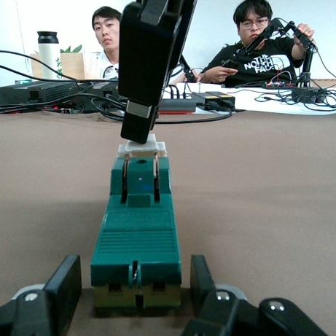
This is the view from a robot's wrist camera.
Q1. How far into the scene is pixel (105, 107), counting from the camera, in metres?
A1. Approximately 0.606 metres.

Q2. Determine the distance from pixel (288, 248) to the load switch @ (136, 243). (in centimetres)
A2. Approximately 10.7 centimetres.

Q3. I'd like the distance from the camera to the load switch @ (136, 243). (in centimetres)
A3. Approximately 14.4 centimetres.

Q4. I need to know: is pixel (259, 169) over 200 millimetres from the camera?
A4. Yes.

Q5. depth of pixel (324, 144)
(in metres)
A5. Approximately 0.423 metres.

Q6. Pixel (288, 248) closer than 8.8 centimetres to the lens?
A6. No.

